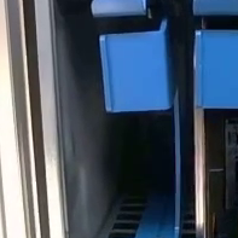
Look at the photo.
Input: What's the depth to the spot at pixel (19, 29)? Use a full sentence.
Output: Along the camera's viewing axis, the spot at pixel (19, 29) is 0.323 m out.
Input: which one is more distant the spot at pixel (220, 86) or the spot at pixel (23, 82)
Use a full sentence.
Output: Of the spot at pixel (220, 86) and the spot at pixel (23, 82), the more remote from the camera is the spot at pixel (23, 82).
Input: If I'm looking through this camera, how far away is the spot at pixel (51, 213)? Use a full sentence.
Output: Seen from the camera, the spot at pixel (51, 213) lies at a depth of 0.165 m.
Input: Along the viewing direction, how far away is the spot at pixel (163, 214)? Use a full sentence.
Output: In camera coordinates, the spot at pixel (163, 214) has a depth of 0.237 m.
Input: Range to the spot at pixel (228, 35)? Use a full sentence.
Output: Along the camera's viewing axis, the spot at pixel (228, 35) is 0.150 m out.
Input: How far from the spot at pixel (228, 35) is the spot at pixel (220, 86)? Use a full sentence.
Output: The distance separating the spot at pixel (220, 86) and the spot at pixel (228, 35) is roughly 0.017 m.
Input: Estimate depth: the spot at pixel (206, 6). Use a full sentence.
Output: The spot at pixel (206, 6) lies at roughly 0.147 m from the camera.
